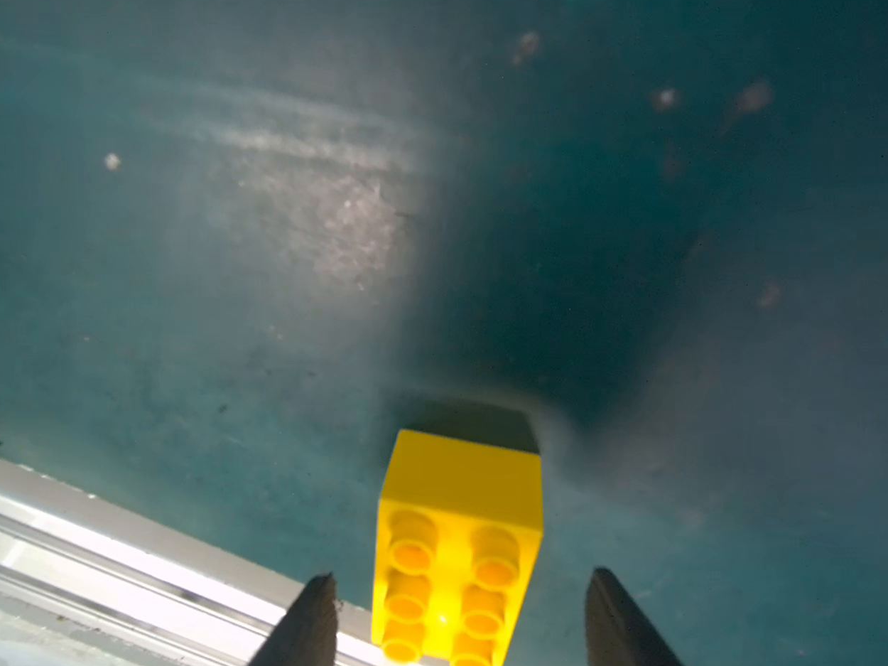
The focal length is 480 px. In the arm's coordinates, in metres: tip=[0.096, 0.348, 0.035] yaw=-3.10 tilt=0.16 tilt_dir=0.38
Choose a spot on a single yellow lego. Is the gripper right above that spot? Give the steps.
Single yellow lego: at (455, 561)
Going straight down, the gripper lands at: (448, 582)
Gap right in the image ≈ 0.001 m
Gap up in the image ≈ 0.006 m
Image right, in the arm's axes = (cos(yaw), sin(yaw)) = (cos(-3.10), sin(-3.10)) = (-0.999, -0.042)
Image up, in the arm's axes = (-sin(yaw), cos(yaw)) = (0.042, -0.999)
Move = gap right × image right + gap up × image up = 0.001 × (-0.999, -0.042) + 0.006 × (0.042, -0.999) = (-0.001, -0.006) m
Goal = tip + move = (0.096, 0.348) + (-0.001, -0.006) = (0.095, 0.342) m
Distance to move = √((-0.001)² + (-0.006)²) = 0.006 m
Lined up (within 0.02 m)? 0.006 < 0.02, so yes
